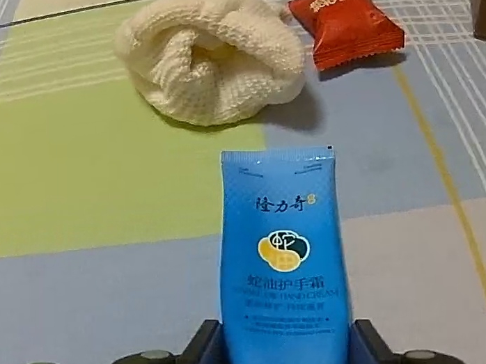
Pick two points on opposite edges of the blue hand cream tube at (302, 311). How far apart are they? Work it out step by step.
Real size: about 3.8 cm
Opposite edges: (222, 315), (348, 310)
Apparent size = sqrt((348 - 222)^2 + (315 - 310)^2) = 126 px
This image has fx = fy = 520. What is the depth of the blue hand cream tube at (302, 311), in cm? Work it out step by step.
Distance from the camera = focal length * real size / apparent size = 520 * 3.8 / 126 = 15.7 cm
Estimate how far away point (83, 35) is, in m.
0.268
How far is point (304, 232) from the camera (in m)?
0.170
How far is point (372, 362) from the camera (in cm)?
11.9
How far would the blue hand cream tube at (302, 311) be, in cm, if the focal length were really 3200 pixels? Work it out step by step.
Distance from the camera = focal length * real size / apparent size = 3200 * 3.8 / 126 = 96.5 cm
